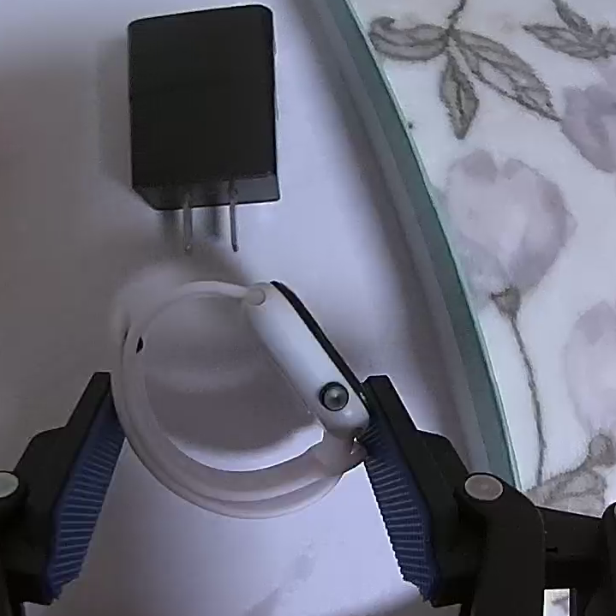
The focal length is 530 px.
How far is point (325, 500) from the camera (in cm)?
13.1
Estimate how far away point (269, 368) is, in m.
0.141
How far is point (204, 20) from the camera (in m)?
0.136
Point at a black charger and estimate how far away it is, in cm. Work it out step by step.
Pixel: (204, 96)
Edge pixels: (130, 131), (275, 126)
Apparent size = √((275 - 130)² + (131 - 126)²) = 145 px
Physical size ≈ 3.8 cm
Distance = focal length · physical size / apparent size = 530 · 3.8 / 145 = 13.9 cm
